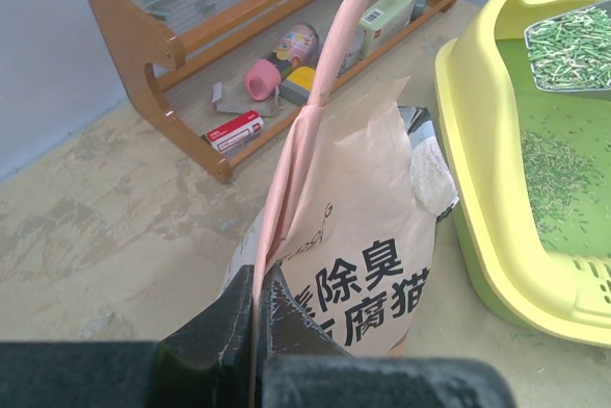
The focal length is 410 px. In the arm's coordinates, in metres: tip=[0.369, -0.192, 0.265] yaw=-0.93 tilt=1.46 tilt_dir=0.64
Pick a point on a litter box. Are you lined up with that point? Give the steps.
Litter box: at (538, 263)
Going straight down, the gripper lands at: (261, 275)
Offset right in the picture: about 0.198 m
Offset up in the picture: about 0.075 m
Picture right, in the arm's axes = (cos(yaw), sin(yaw)) = (cos(-0.93), sin(-0.93)) = (0.598, -0.802)
Picture up, in the arm's axes = (-sin(yaw), cos(yaw)) = (0.802, 0.598)
Move = offset right * picture right + offset up * picture up = 0.198 * (0.598, -0.802) + 0.075 * (0.802, 0.598) = (0.179, -0.114) m
New position = tip + move = (0.369, -0.192) + (0.179, -0.114) = (0.548, -0.306) m
Length of the move = sqrt(0.179^2 + (-0.114)^2) = 0.212 m
Lined up (within 0.02 m)? 0.212 >= 0.02, so no
